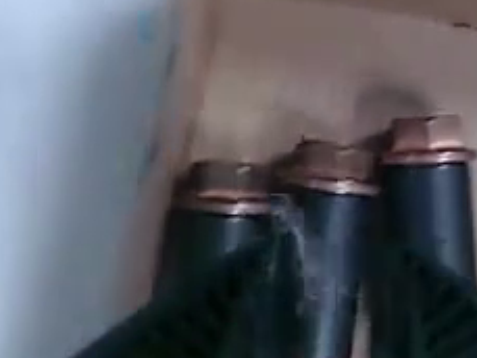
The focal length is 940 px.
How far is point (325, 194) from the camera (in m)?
0.18
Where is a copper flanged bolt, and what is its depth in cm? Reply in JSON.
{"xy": [432, 140], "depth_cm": 17.9}
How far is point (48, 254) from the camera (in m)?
0.18
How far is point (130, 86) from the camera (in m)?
0.19
